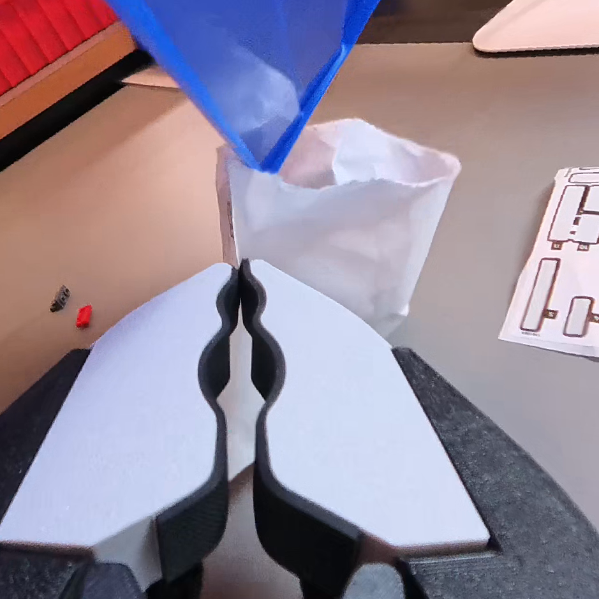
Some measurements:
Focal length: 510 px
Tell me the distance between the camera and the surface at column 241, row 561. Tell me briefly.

About 16.7 cm from the camera.

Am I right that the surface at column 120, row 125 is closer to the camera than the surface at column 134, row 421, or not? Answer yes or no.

No

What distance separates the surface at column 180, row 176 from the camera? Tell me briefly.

40.7 cm or so.

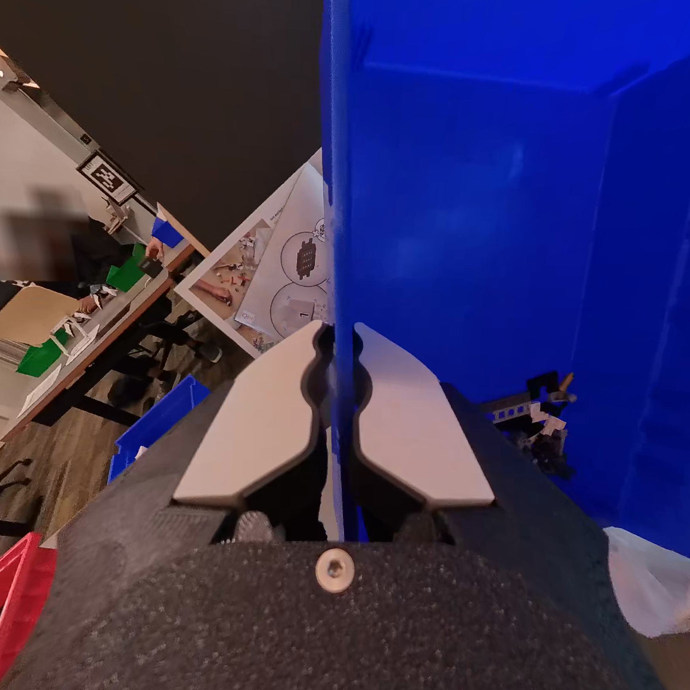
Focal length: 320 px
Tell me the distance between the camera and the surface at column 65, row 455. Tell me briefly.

About 278.5 cm from the camera.

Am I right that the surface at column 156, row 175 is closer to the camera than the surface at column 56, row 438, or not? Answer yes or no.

Yes

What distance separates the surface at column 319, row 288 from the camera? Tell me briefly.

34.1 cm or so.

